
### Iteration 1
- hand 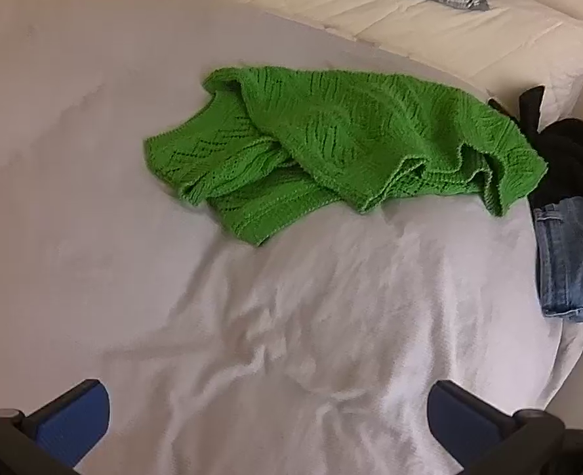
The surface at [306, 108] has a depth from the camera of sixty-two centimetres.

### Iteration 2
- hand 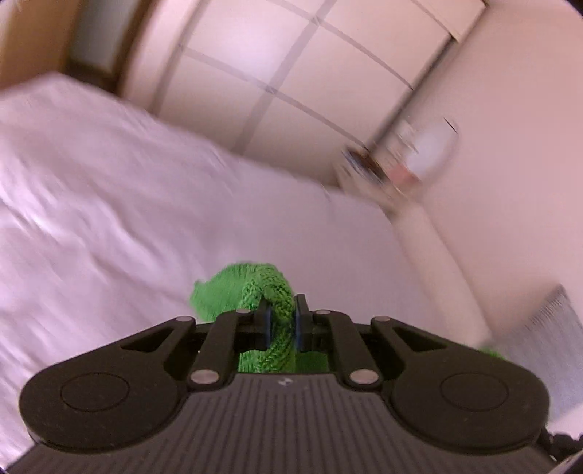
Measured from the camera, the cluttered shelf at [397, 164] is one hundred fifty-five centimetres away.
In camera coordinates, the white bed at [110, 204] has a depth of sixty centimetres.
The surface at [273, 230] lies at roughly seventy-seven centimetres from the camera.

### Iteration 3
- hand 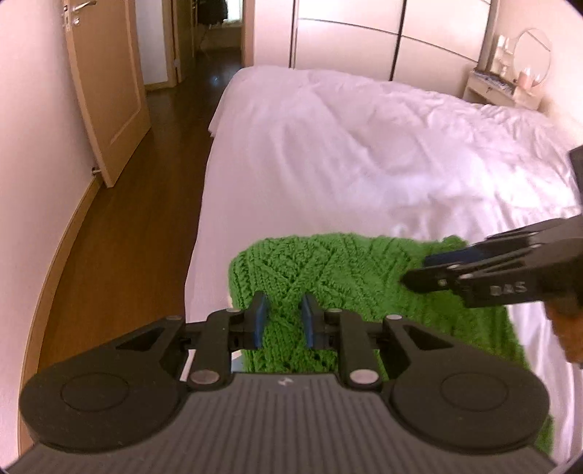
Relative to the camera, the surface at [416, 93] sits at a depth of eighty-five centimetres.
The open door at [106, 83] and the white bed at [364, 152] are one hundred forty centimetres apart.
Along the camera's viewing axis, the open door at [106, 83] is one hundred three centimetres out.
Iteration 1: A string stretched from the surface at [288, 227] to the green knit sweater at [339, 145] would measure twelve centimetres.
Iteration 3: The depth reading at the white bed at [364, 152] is forty-three centimetres.
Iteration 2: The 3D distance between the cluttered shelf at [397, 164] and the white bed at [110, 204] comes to one hundred fifty-three centimetres.
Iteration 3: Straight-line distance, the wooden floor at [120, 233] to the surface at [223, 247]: one hundred centimetres.
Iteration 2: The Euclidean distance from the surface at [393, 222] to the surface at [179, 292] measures one hundred eighteen centimetres.
